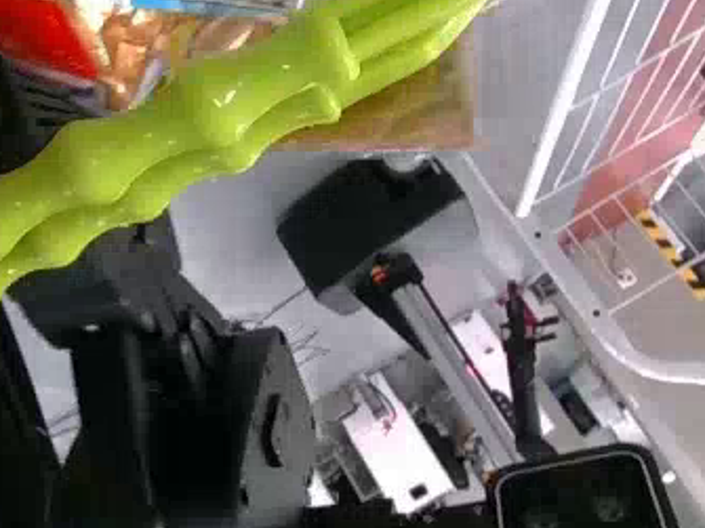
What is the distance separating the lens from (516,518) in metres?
0.234

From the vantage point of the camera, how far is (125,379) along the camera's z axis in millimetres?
184

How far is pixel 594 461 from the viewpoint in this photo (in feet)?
0.786

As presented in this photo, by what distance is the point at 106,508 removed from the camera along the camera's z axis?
0.178m

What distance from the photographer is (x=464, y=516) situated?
24.5 cm

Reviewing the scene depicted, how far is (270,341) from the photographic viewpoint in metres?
0.229

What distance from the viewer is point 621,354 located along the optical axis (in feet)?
2.060

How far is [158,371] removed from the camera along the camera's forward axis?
0.642ft

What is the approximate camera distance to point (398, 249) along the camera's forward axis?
8.682 ft
